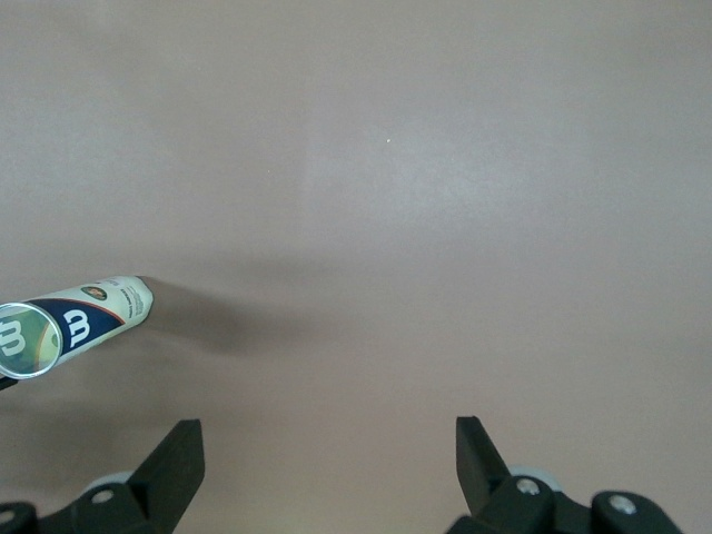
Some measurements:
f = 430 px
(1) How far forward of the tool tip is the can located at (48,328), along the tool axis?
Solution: Along the tool axis, the can located at (48,328) sits beyond the tool tip by 0.28 m.
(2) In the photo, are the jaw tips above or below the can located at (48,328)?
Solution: The jaw tips appear below the can located at (48,328) in the photo.
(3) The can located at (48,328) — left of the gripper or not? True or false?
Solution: true
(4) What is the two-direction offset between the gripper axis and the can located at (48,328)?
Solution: In gripper coordinates, pointing the fingers straight at the can located at (48,328) calls for a shift of 0.31 m to the left and 0.03 m down.
